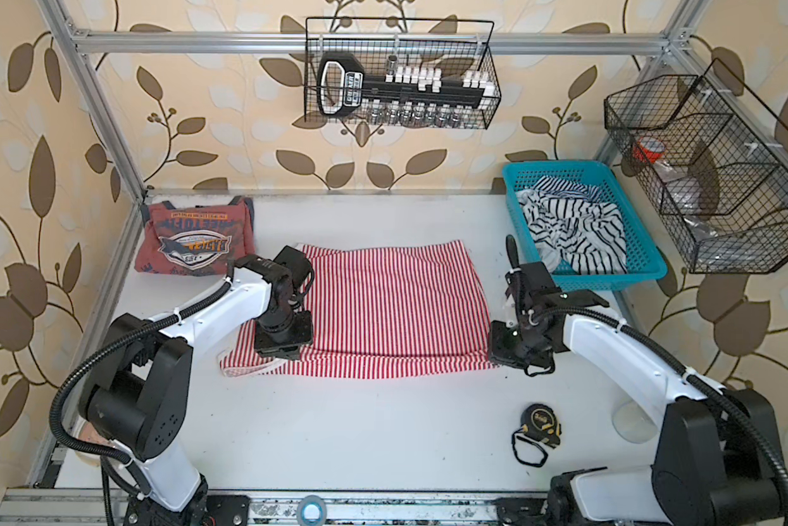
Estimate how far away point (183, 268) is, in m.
1.04
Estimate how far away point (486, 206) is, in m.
1.22
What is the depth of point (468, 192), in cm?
125.4
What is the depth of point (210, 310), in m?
0.55
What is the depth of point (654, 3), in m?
0.89
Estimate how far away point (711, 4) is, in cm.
85.5
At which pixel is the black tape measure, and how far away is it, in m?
(539, 421), 0.830 m
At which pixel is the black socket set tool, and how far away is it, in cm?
(409, 95), 84.7 cm
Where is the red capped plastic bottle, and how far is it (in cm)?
(649, 147), 89.6 cm
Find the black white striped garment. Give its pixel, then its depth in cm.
(570, 224), 109.0 cm
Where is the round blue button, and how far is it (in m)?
(311, 511), 0.769 m
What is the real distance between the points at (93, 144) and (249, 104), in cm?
37.1
